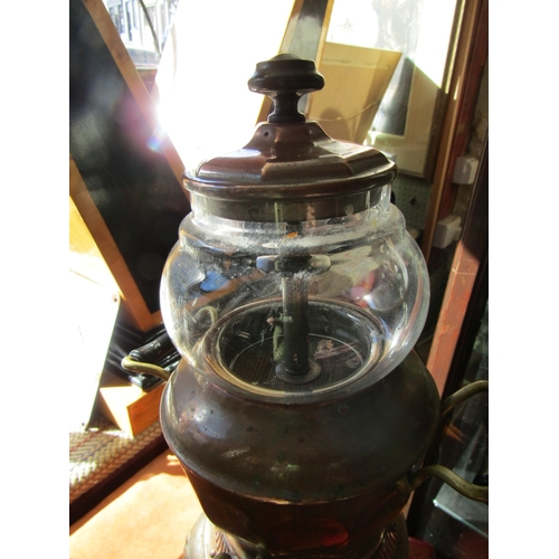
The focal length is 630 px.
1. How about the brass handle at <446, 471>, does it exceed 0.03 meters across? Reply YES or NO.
YES
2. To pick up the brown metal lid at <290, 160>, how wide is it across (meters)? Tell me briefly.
Looks like 0.114 meters.
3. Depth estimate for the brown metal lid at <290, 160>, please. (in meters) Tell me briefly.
The camera is 0.365 meters from the brown metal lid at <290, 160>.
